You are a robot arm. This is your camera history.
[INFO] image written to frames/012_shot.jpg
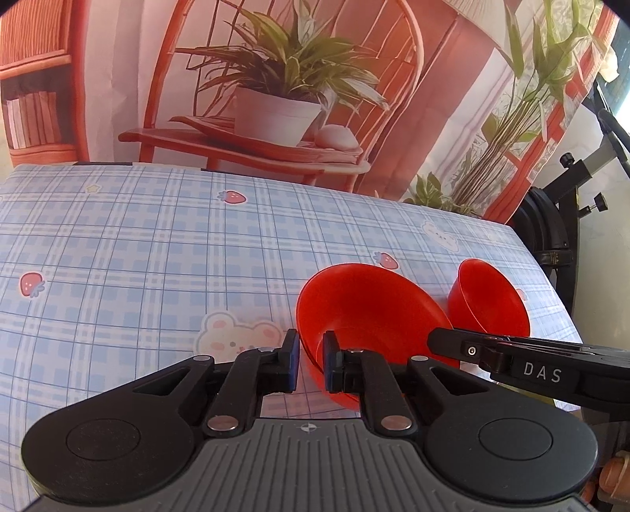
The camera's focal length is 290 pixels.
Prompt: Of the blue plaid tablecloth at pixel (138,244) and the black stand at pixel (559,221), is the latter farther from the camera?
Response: Yep.

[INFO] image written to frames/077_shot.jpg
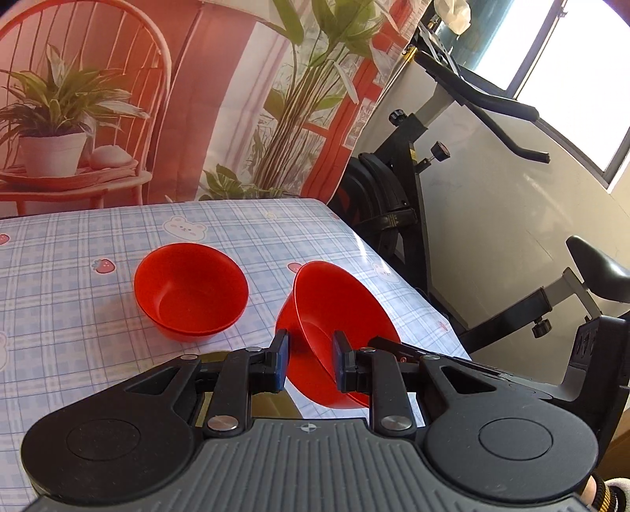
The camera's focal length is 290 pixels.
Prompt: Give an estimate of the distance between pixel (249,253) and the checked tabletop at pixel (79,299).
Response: 24.7 centimeters.

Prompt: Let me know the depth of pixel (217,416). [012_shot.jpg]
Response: 6.1 centimeters.

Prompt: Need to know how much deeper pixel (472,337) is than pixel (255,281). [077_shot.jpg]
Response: 30.6 centimeters.

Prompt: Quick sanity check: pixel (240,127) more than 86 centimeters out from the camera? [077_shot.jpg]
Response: Nope.

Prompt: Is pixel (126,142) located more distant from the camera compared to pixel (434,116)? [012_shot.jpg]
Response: Nope.

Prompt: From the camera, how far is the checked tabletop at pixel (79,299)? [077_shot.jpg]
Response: 25.3 centimeters.

